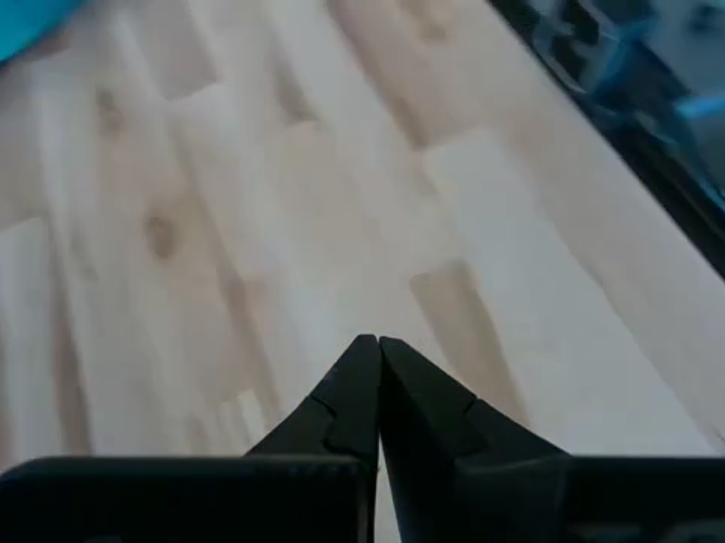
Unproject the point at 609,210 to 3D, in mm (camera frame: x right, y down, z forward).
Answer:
(127, -31, 257)

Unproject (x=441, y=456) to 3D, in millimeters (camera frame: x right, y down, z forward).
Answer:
(10, 24, 63)

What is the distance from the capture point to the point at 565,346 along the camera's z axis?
0.766 ft

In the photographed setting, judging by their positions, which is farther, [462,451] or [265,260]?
[265,260]

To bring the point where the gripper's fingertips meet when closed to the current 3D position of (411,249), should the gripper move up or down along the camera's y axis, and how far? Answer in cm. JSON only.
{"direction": "up", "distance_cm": 3.2}

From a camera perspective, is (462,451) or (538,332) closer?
(462,451)

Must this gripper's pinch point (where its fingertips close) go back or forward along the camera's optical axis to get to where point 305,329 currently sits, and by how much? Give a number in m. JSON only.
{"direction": "forward", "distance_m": 0.143}

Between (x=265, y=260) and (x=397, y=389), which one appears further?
(x=265, y=260)

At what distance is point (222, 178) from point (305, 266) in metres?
0.08

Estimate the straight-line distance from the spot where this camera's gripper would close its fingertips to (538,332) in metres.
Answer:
0.15

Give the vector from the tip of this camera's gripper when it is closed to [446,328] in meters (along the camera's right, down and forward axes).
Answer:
(0.036, 0.008, 0.134)

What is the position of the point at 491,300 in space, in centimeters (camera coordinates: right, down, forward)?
(6.4, 1.5, 24.6)

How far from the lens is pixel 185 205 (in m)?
0.29

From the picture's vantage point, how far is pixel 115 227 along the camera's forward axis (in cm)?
29.3

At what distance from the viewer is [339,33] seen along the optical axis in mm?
332

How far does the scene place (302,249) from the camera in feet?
0.89

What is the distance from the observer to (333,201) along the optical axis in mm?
280

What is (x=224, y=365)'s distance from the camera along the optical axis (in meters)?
0.25

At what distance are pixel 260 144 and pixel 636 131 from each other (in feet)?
0.70

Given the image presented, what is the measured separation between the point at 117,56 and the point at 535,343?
0.35 metres

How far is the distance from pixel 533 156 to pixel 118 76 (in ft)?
0.95

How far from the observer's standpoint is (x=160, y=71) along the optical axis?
13.44 inches

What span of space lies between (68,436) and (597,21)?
0.34 metres

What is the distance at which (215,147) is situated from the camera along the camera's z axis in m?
0.31

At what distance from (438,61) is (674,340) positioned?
0.21 meters

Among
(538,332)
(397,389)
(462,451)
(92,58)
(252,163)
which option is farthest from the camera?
(92,58)

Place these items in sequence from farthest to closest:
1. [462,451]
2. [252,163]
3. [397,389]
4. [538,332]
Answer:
[252,163] → [538,332] → [397,389] → [462,451]
